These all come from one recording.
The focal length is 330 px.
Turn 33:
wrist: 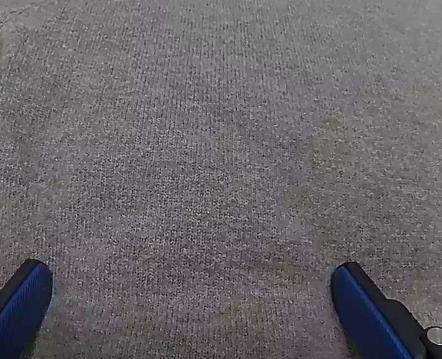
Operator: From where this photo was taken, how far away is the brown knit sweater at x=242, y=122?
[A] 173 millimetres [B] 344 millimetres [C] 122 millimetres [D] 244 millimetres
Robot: [C] 122 millimetres
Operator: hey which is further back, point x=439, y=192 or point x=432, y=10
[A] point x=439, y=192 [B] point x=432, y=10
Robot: [B] point x=432, y=10
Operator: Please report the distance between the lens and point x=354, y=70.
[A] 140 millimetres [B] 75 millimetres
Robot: [A] 140 millimetres
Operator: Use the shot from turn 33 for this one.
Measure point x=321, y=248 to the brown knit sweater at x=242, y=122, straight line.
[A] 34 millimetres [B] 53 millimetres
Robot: [B] 53 millimetres
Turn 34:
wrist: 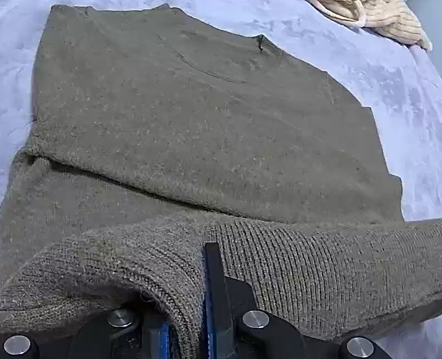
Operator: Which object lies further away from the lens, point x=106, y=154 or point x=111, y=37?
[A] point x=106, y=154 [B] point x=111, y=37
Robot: [B] point x=111, y=37
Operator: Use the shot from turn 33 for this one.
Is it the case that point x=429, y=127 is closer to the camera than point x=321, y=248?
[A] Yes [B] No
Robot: [B] No
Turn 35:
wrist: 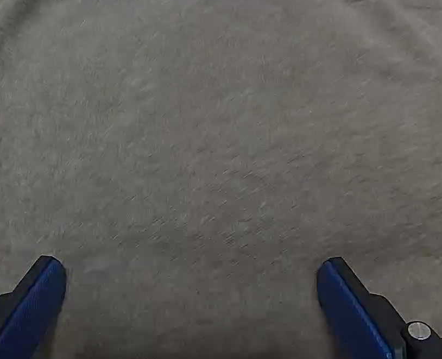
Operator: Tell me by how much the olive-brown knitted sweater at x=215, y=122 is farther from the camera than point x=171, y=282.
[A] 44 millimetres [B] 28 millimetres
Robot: [B] 28 millimetres
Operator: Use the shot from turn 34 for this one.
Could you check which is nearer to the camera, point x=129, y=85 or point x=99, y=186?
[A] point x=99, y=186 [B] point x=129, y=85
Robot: [A] point x=99, y=186
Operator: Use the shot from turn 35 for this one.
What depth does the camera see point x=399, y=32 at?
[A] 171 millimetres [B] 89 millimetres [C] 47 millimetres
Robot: [A] 171 millimetres
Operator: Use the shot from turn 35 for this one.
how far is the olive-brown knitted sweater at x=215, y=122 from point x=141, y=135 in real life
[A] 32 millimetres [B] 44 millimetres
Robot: [A] 32 millimetres
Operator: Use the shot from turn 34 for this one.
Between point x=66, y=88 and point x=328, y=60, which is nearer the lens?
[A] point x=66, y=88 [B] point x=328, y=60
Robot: [A] point x=66, y=88
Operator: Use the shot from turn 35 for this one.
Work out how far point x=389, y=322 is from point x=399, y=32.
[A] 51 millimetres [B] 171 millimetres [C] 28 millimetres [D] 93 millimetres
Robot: [B] 171 millimetres
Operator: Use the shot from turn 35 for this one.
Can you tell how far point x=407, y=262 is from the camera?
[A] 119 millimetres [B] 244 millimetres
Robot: [A] 119 millimetres
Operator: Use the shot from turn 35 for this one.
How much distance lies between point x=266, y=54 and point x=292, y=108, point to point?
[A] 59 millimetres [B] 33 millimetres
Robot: [B] 33 millimetres
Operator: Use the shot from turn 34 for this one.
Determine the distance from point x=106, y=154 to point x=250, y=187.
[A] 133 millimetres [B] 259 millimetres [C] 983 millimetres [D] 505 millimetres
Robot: [A] 133 millimetres
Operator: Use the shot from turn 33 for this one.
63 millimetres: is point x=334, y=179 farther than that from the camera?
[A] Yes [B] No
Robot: [A] Yes
